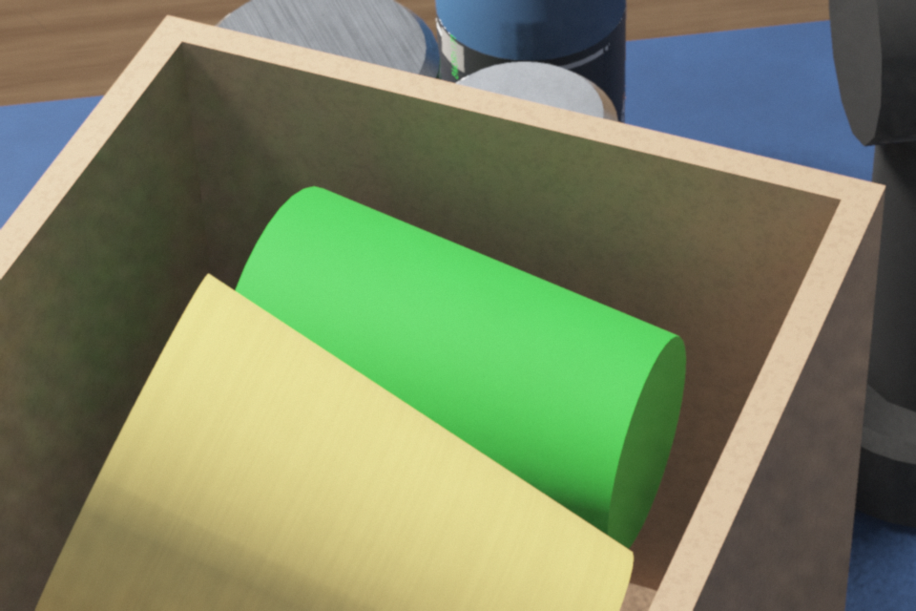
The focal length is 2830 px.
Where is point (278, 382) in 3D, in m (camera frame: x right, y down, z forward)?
(-0.038, 0.016, 0.604)

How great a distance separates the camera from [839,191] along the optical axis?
2.310ft

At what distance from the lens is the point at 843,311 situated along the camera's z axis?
27.25 inches

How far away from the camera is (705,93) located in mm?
1000

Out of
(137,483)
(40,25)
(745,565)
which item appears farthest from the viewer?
(40,25)

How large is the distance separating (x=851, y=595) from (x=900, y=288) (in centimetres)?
9.3

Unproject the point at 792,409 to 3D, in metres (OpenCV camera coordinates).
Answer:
(0.078, 0.024, 0.661)

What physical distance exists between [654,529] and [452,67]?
0.561 ft

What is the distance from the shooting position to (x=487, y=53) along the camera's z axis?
34.54 inches

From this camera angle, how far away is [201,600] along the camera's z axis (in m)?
0.595

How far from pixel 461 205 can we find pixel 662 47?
11.07 inches

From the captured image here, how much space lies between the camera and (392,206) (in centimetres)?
76.7

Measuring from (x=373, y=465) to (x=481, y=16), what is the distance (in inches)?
11.54

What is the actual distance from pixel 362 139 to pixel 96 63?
0.651m

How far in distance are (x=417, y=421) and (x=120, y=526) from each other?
73mm

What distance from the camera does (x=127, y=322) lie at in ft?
2.519

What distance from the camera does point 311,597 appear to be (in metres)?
0.595

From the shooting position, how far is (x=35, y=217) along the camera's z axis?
2.319 ft

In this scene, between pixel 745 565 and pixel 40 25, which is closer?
pixel 745 565

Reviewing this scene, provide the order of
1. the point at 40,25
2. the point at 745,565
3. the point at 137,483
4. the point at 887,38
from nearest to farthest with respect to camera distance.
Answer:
the point at 137,483
the point at 745,565
the point at 887,38
the point at 40,25

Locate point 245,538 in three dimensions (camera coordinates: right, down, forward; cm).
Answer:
(-4.4, 4.9, 59.2)

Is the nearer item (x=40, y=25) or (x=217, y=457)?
(x=217, y=457)
